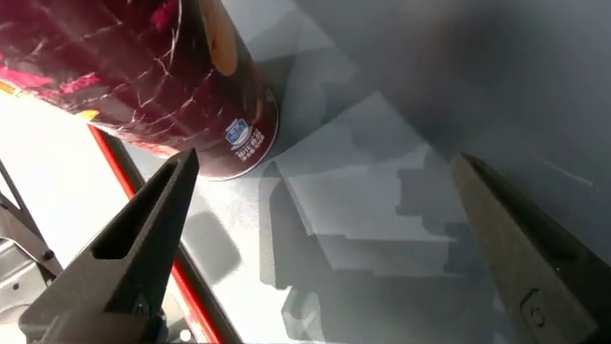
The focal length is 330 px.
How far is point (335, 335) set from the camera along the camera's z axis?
0.547 feet

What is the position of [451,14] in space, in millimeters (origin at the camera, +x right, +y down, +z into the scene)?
(89, -96, 199)

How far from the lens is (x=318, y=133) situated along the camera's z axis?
0.632ft

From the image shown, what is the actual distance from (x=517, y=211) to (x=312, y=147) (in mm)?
118

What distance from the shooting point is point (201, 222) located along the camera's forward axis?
0.193 metres

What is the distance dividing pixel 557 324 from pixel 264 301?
0.443 feet

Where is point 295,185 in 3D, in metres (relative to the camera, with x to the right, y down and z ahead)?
(-0.006, 0.007, 0.187)

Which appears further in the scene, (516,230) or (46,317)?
(516,230)

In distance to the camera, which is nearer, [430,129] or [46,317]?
[46,317]

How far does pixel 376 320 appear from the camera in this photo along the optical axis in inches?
6.51

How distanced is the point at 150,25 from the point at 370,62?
14.7 cm

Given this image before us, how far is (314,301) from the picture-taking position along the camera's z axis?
172 mm

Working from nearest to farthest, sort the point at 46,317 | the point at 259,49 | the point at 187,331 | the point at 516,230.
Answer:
the point at 46,317
the point at 516,230
the point at 187,331
the point at 259,49

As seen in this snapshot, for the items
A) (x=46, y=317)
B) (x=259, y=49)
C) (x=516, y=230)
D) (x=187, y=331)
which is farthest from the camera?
(x=259, y=49)

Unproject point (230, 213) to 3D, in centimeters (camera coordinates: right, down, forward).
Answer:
(-4.4, 2.4, 19.1)

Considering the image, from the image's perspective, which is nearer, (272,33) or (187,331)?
(187,331)

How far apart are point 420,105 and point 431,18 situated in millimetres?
58

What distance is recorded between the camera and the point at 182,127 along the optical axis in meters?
0.113

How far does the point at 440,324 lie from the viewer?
16.0cm

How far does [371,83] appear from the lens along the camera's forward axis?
19.5 cm

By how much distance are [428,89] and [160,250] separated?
0.541ft

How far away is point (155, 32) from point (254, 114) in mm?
70

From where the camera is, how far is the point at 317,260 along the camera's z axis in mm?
176
